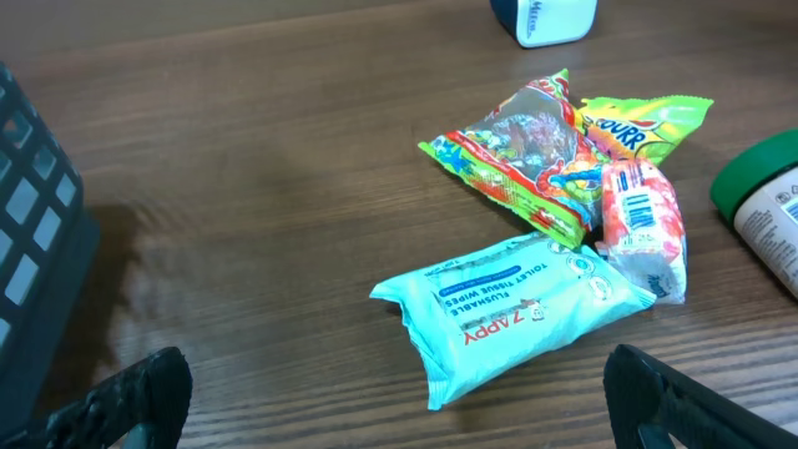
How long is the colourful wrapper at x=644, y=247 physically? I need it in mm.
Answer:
74
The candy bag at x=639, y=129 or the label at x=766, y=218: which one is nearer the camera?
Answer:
label
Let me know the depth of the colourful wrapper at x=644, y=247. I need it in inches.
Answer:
8
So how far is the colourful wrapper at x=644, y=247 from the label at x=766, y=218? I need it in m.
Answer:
0.08
